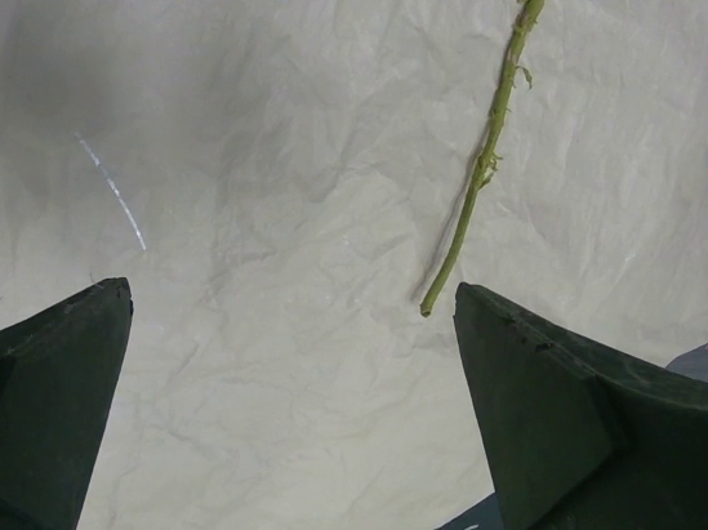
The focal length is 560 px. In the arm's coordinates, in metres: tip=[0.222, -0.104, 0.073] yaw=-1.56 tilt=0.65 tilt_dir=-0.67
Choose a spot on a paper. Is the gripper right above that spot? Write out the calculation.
Paper: pixel (261, 49)
Going straight down, the gripper lands at: (214, 212)
Offset right in the picture ≈ 0.020 m
Offset up in the picture ≈ 0.056 m
Picture right, in the arm's axes = (cos(yaw), sin(yaw)) = (cos(-1.56), sin(-1.56)) = (0.011, -1.000)
Picture up, in the arm's axes = (-sin(yaw), cos(yaw)) = (1.000, 0.011)
Move = offset right * picture right + offset up * picture up = 0.020 * (0.011, -1.000) + 0.056 * (1.000, 0.011) = (0.056, -0.019) m
New position = tip + move = (0.222, -0.104) + (0.056, -0.019) = (0.278, -0.123) m
Distance to move = sqrt(0.056^2 + (-0.019)^2) = 0.059 m
Lined up (within 0.02 m)? 0.059 >= 0.02, so no
